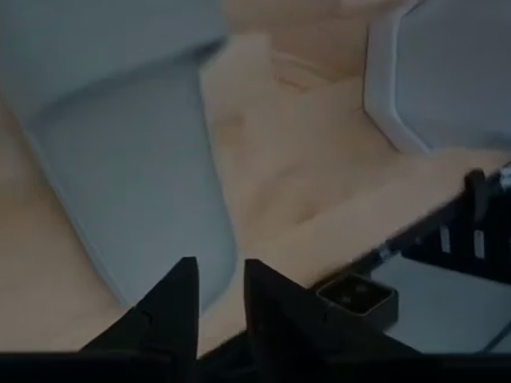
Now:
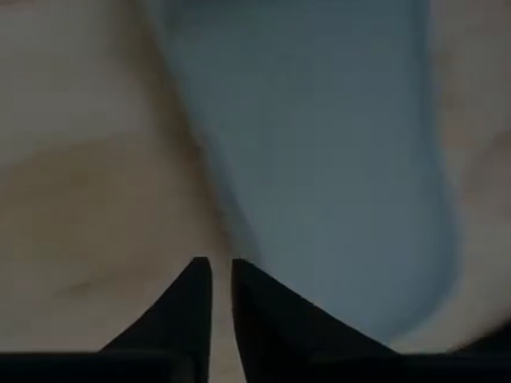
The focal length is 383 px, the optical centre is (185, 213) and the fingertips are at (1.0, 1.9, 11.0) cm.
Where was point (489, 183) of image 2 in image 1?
[273, 202]
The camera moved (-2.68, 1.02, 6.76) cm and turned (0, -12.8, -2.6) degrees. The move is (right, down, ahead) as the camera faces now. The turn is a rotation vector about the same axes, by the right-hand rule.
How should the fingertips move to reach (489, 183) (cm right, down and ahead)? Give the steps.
Match in image 1: (273, 202)
Lens distortion: small
Corrected for the turn = (273, 202) rotated by (0, 12.8, 2.6) degrees = (370, 207)
Disparity in x = 370 − 489 = -119 px
Pixels from centre = 370 − 185 = 185 px
Depth = (focal length × move right − pixels from centre × move ahead) ÷ disparity = (383 × (-2.68) − 185 × 6.76) ÷ (-119) = (-1026.44 − 1250.6) ÷ (-119) = -2277.04 ÷ (-119) = 19.1 cm
Right of the camera ≈ 15.4 cm
Down from the camera ≈ -1.5 cm
From the fingertips = (right, down, depth) − fingertips = (15.4, -1.5, 19.1) − (1.0, 1.9, 11.0) = (14.4, -3.4, 8.1) cm
Between the fingers? no
